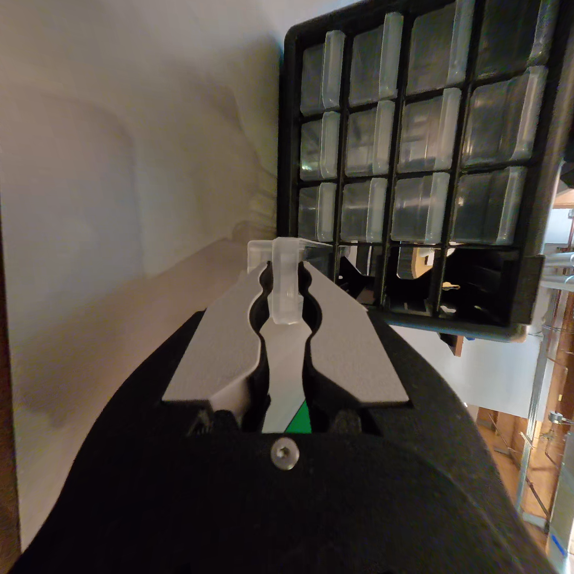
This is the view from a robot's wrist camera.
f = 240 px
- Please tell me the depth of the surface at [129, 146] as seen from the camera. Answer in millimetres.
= 115
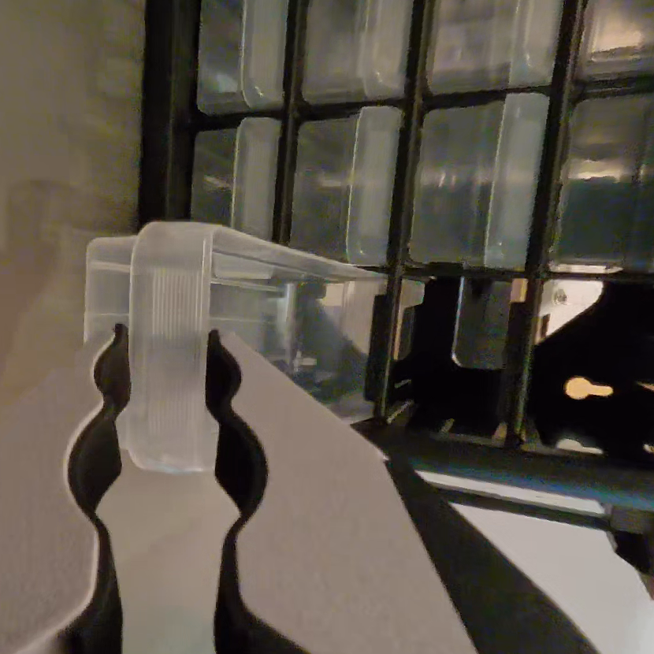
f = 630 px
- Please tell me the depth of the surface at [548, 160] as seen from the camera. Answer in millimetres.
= 241
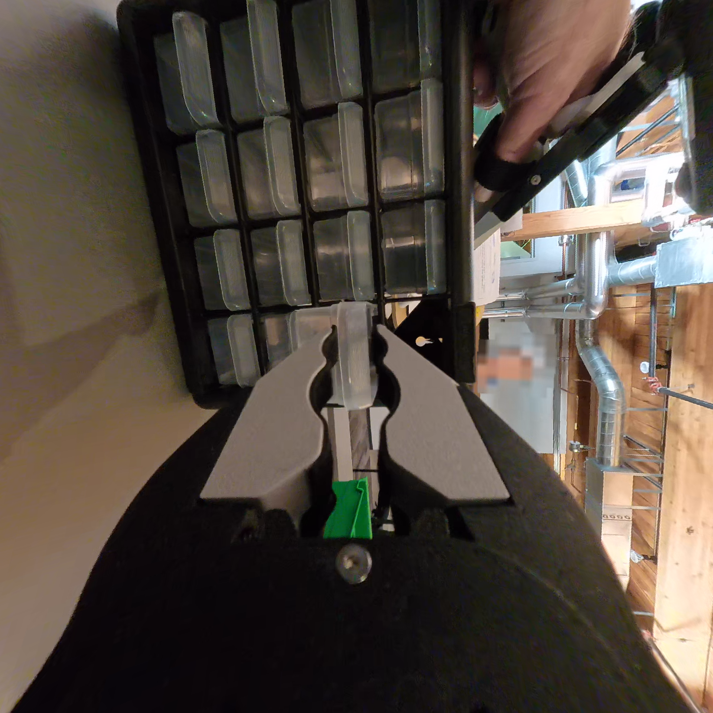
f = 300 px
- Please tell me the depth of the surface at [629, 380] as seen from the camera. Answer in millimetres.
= 3709
